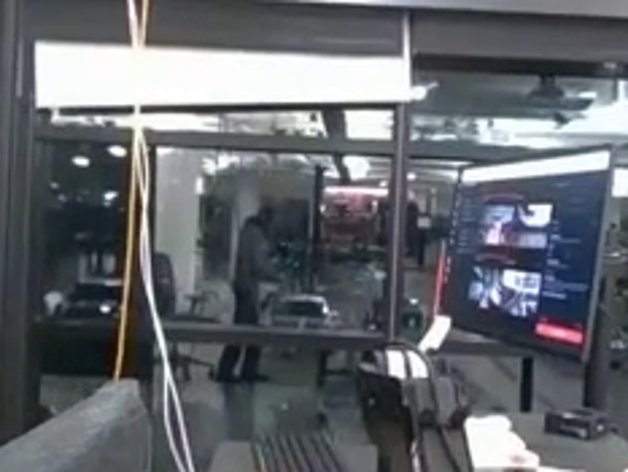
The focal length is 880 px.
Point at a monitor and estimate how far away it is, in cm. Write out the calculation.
Position in the image: (518, 292)
Edges: (512, 340), (537, 161)
Apparent size = sqrt((537 - 512)^2 + (340 - 161)^2) = 181 px
Actual size ≈ 29.6 cm
Distance from the camera = focal length * actual size / apparent size = 880 * 29.6 / 181 = 143.9 cm
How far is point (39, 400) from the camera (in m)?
3.582
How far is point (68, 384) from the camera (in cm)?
359.7
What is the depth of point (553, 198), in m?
1.372
